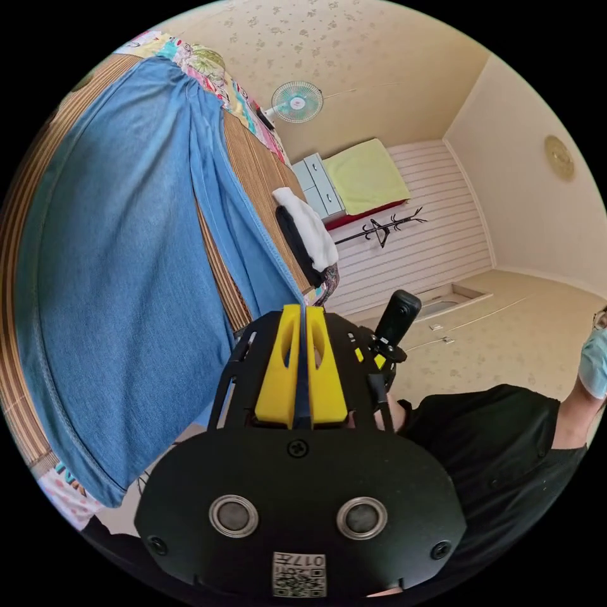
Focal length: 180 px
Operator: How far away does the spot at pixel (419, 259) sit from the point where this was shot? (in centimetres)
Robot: Roughly 248.3 centimetres.
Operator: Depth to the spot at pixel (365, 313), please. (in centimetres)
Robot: Looks like 312.2 centimetres.
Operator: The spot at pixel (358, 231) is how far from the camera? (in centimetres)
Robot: Estimated at 262.0 centimetres.
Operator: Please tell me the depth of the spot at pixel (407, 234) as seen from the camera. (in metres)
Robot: It's 2.399 metres away.
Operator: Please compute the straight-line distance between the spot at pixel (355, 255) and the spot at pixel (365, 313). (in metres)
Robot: It comes to 1.053 metres.
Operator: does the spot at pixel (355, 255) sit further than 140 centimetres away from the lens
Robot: Yes.
